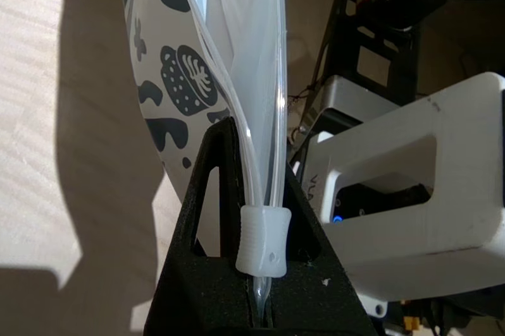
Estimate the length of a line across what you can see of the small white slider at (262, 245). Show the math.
Actual size ≈ 1.4 cm
Endpoints: (260, 277), (266, 205)
Size in pixels = √((266 − 260)² + (277 − 205)²) = 72 px
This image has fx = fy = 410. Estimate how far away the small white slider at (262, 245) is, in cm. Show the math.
Distance from the camera = focal length × actual size / size in pixels = 410 × 1.4 / 72 = 8.0 cm
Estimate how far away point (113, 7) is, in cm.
27.8
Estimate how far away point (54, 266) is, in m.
0.223
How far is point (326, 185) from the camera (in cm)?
45.4
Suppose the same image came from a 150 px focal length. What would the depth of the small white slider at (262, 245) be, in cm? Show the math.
Distance from the camera = focal length × actual size / size in pixels = 150 × 1.4 / 72 = 2.9 cm
